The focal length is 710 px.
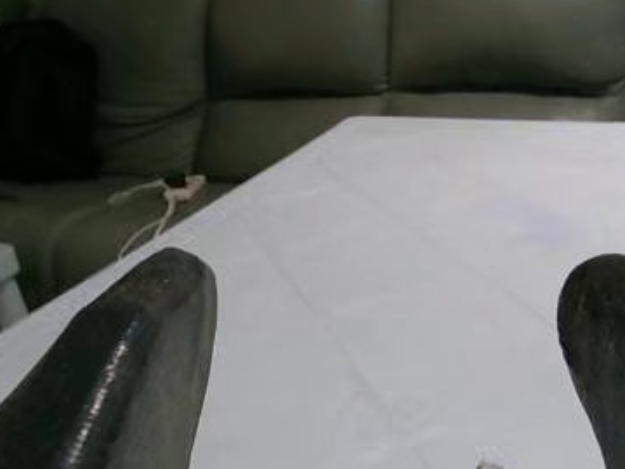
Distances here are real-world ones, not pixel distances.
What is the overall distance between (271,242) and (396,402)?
0.211 m

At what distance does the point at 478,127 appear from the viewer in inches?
32.80

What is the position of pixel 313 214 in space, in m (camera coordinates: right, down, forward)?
(0.001, -0.015, 0.545)

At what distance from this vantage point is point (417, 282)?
41.6 cm

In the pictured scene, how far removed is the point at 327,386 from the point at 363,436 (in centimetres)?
4.3

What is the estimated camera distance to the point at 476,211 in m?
0.534

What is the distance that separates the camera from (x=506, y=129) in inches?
32.77

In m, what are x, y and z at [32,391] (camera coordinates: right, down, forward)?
(-0.026, 0.014, 0.066)

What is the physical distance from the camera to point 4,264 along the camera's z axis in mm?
1209

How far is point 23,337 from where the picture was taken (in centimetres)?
37.5

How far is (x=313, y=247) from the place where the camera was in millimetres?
481

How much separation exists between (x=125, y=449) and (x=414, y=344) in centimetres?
29.4

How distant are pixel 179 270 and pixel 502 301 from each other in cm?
32.1

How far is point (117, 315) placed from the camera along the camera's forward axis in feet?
0.249

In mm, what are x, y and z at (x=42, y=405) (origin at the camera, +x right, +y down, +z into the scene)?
(-24, 15, 63)

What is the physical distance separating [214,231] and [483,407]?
0.277m

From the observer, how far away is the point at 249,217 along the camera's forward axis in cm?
54.5
